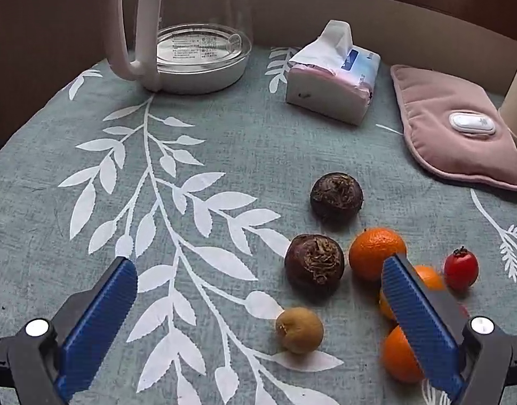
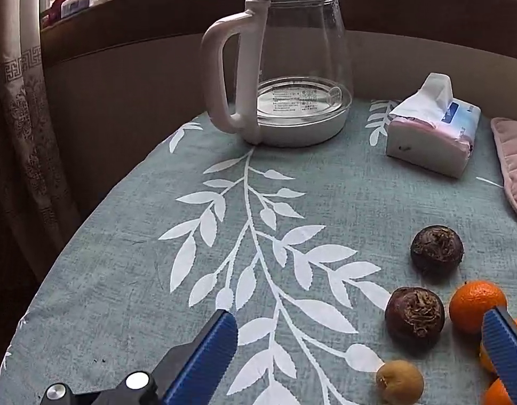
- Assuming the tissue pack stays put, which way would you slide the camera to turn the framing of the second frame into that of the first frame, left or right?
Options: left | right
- right
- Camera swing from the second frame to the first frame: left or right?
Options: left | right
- right
